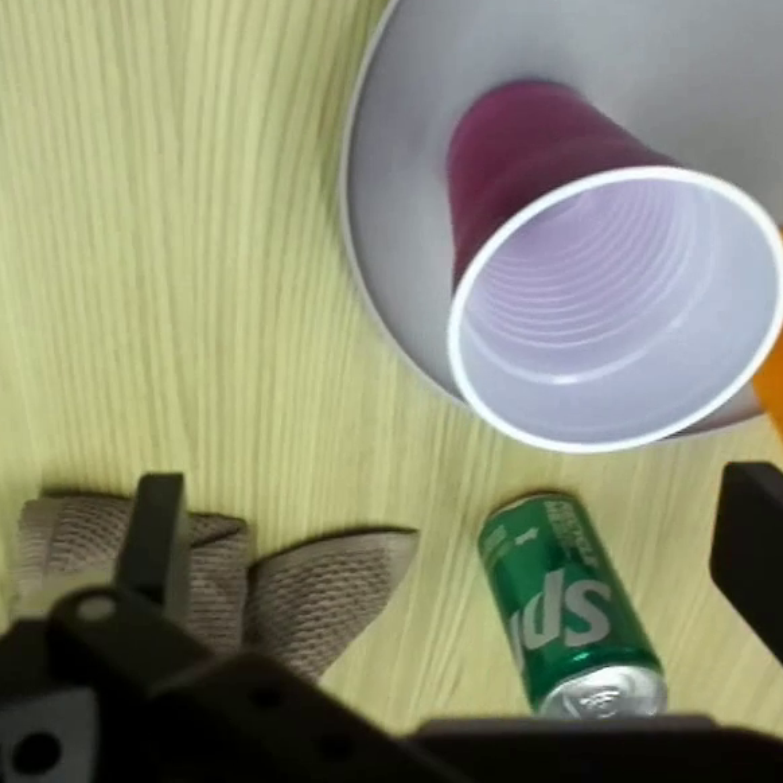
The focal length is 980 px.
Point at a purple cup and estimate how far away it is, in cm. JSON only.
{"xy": [619, 277], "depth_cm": 33.7}
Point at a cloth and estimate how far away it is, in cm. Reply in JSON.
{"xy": [285, 607], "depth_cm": 47.4}
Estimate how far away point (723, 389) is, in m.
0.29
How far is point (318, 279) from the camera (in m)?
0.40
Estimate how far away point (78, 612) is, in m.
0.11
